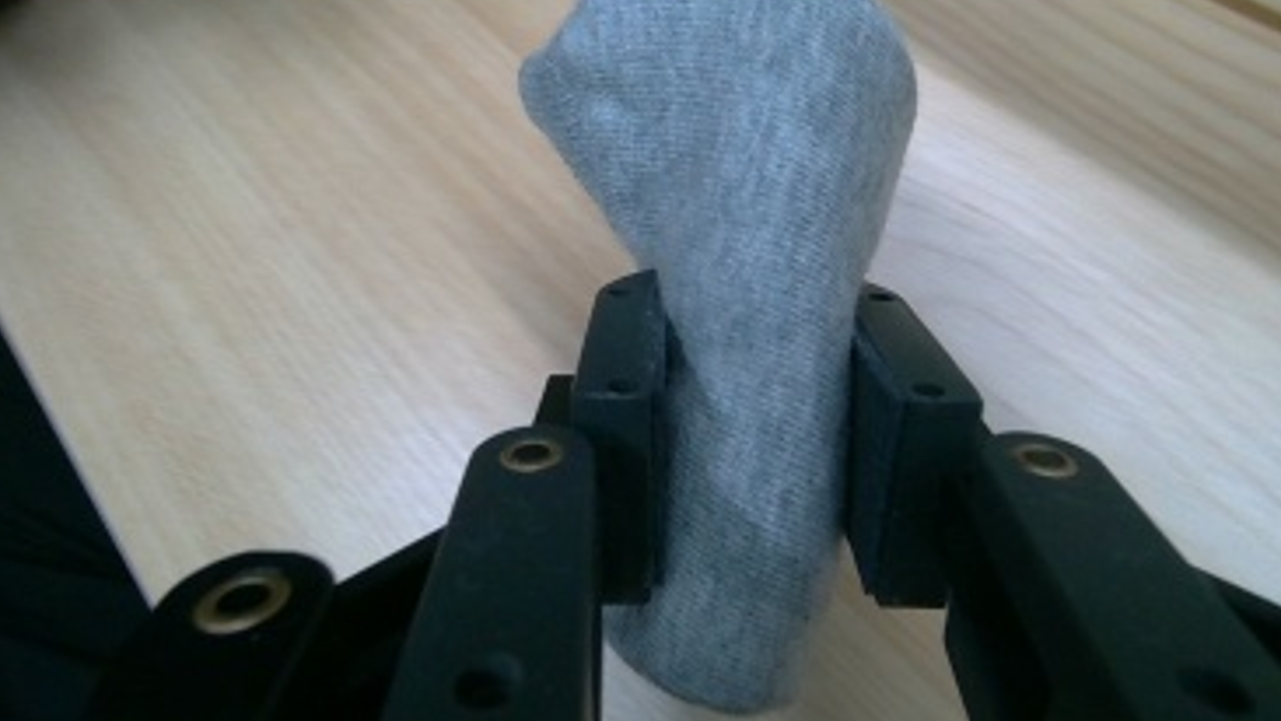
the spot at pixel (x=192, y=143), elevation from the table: 0.0 centimetres
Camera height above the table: 12.9 centimetres
